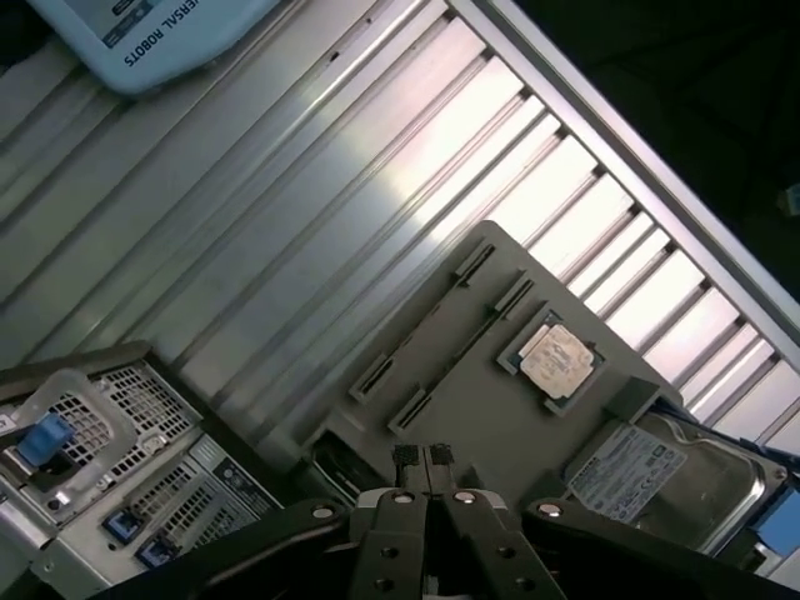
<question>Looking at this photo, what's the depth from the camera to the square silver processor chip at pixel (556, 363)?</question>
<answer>~35.0 centimetres</answer>
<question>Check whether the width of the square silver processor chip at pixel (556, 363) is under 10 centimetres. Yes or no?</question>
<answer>yes</answer>
